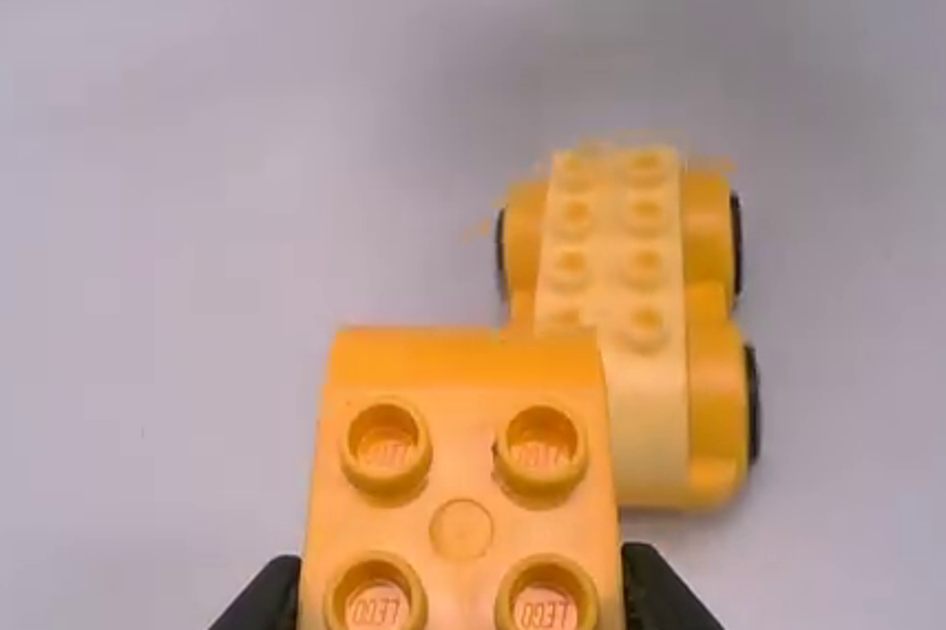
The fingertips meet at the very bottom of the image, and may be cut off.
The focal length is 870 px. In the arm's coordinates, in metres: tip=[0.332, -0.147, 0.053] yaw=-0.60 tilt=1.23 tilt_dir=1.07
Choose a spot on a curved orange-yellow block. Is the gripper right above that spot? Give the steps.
Curved orange-yellow block: at (463, 525)
Spot straight below the gripper: (461, 599)
Error right in the picture ≈ 0.003 m
Error up in the picture ≈ 0.002 m
Picture right, in the arm's axes = (cos(yaw), sin(yaw)) = (cos(-0.60), sin(-0.60)) = (0.825, -0.565)
Picture up, in the arm's axes = (-sin(yaw), cos(yaw)) = (0.565, 0.825)
Move = error right × picture right + error up × picture up = 0.003 × (0.825, -0.565) + 0.002 × (0.565, 0.825) = (0.004, 0.000) m
New position = tip + move = (0.332, -0.147) + (0.004, 0.000) = (0.336, -0.147) m
Distance to move = √(0.004² + 0.000²) = 0.004 m
Lined up (within 0.02 m)? 0.004 < 0.02, so yes
